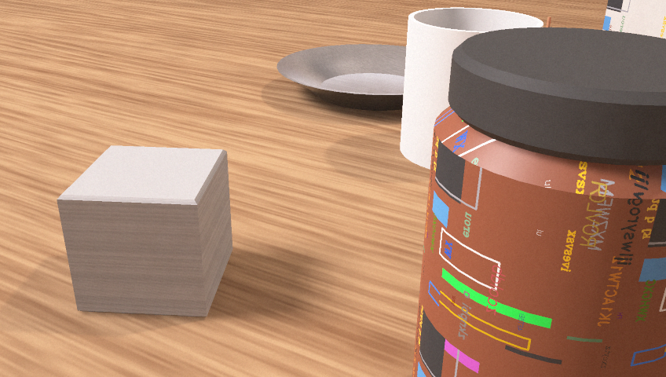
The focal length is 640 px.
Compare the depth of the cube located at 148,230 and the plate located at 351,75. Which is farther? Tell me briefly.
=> The plate is the more distant one.
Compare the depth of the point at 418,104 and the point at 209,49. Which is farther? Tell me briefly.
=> The point at 209,49 is the more distant one.
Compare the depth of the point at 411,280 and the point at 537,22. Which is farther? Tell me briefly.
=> The point at 537,22 is the more distant one.
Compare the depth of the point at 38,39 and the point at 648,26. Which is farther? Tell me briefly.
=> The point at 38,39 is the more distant one.
